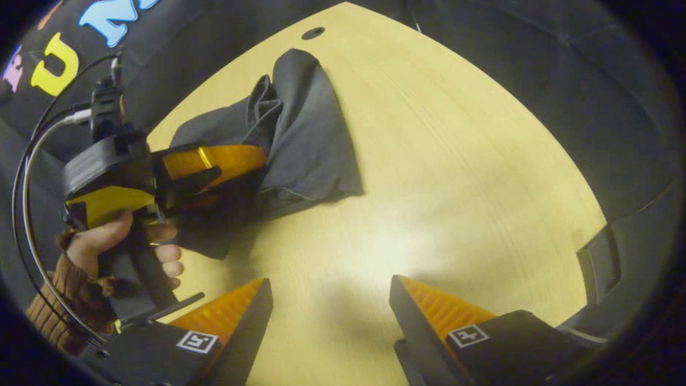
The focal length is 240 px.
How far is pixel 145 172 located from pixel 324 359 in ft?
0.802

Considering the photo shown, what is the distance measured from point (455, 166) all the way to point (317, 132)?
15.1 centimetres

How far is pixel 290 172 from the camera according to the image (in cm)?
24.8

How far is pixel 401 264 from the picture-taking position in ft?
0.626

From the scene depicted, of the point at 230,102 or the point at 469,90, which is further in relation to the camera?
the point at 230,102

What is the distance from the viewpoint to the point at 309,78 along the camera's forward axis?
274 mm

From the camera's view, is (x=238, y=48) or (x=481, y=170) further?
(x=238, y=48)

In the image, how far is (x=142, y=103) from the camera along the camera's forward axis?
510 mm

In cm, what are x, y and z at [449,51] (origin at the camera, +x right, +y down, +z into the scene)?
(15.6, -22.6, 25.3)

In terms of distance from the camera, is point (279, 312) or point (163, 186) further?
point (279, 312)

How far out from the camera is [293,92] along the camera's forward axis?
25.9 cm

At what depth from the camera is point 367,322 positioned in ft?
0.593

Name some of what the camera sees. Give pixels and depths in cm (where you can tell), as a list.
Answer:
- brown knit sleeve (75,295)
- jeans (306,128): 25.6 cm
- light wooden table (445,157): 20.9 cm

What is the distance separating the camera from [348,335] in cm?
18.1

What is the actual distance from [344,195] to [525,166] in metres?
0.187

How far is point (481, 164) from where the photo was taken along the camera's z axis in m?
0.193

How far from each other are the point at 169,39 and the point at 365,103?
67.2 cm

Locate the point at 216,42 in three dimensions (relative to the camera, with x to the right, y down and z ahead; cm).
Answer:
(-38.1, -51.9, 50.0)
